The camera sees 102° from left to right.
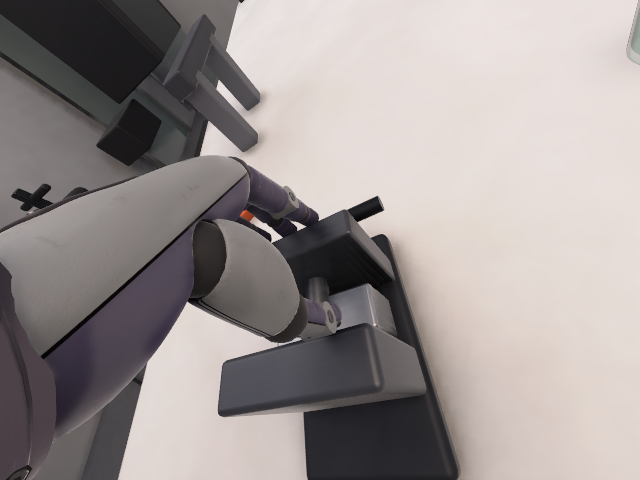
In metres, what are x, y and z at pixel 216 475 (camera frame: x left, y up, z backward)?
(0.119, -0.272, -0.302)

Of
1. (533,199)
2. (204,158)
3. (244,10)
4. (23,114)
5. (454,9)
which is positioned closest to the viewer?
(204,158)

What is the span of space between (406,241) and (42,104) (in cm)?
315.7

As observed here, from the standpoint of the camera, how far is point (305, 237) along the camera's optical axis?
0.210 metres

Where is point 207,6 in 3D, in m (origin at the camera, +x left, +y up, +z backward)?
(1.247, 2.588, -2.896)

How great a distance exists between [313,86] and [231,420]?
25.76 inches

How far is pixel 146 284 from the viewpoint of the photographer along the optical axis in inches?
2.23

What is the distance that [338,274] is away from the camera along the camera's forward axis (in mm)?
241

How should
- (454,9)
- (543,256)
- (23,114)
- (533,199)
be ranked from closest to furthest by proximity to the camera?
(543,256) < (533,199) < (454,9) < (23,114)

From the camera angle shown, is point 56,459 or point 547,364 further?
point 56,459

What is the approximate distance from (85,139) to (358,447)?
314.3cm

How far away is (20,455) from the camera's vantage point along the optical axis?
38mm

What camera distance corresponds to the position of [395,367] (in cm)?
16.1

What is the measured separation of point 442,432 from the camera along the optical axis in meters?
0.197

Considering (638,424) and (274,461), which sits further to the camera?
(274,461)

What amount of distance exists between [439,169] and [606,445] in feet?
0.902

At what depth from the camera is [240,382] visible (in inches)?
7.09

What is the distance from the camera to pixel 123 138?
7.270 feet

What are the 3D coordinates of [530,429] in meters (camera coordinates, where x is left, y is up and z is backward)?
(-0.153, -0.137, -0.189)

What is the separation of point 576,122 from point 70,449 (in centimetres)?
255.7

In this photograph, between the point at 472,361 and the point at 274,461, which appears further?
the point at 274,461

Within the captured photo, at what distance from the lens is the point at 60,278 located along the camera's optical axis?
46 mm

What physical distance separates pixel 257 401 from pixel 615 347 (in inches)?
9.92
